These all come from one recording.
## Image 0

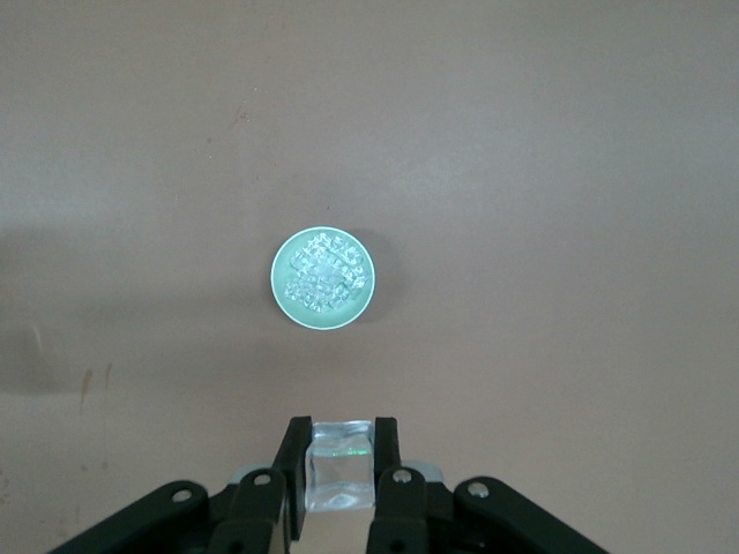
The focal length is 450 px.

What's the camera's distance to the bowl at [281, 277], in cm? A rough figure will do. Around 60cm.
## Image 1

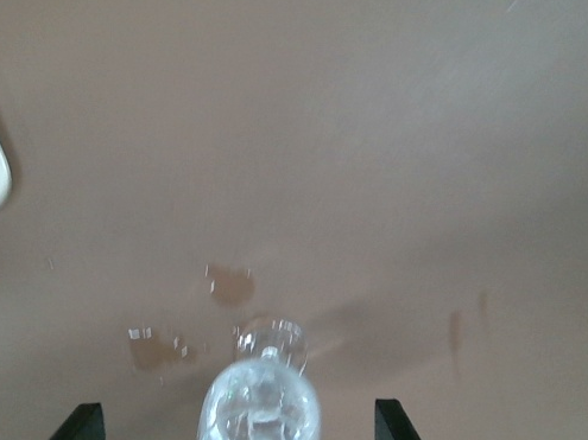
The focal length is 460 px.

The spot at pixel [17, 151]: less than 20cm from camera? No.
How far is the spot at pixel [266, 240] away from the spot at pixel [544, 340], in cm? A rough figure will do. ~28cm
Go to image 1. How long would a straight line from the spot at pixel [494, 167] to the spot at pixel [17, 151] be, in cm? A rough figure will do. Roughly 45cm.
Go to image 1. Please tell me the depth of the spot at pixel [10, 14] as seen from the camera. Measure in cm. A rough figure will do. I'd say 43cm.
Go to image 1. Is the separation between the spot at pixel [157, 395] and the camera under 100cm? Yes.
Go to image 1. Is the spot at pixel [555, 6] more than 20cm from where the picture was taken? Yes.
